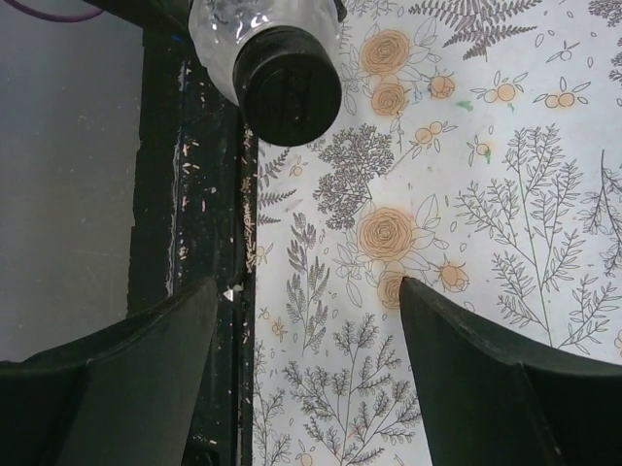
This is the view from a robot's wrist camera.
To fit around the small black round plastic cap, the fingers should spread 2.8 centimeters.
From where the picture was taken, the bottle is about 10.3 centimeters away.
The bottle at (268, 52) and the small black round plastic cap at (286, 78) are 0.8 centimeters apart.
